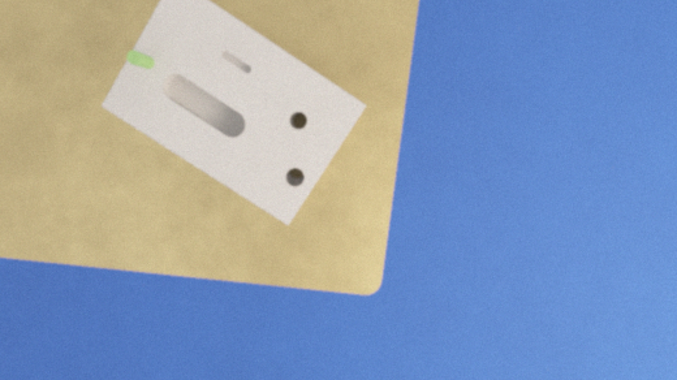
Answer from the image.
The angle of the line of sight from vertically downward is 7°.
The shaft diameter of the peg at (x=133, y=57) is 8 mm.
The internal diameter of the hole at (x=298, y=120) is 11 mm.
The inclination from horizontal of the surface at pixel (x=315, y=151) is 0°.
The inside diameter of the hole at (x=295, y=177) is 12 mm.
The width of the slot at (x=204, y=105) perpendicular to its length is 16 mm.
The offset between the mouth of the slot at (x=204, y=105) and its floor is 16 mm.
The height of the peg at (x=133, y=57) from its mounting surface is 29 mm.
